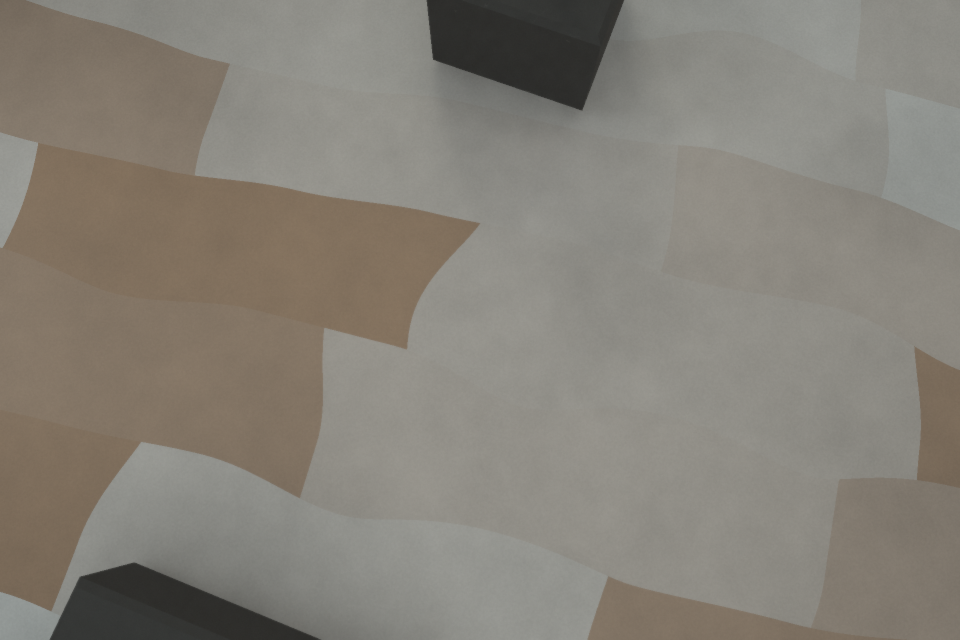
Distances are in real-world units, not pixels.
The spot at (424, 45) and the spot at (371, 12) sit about 0.024 m from each other.
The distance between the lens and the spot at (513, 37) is 0.218 m.
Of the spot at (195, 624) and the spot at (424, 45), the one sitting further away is the spot at (424, 45).
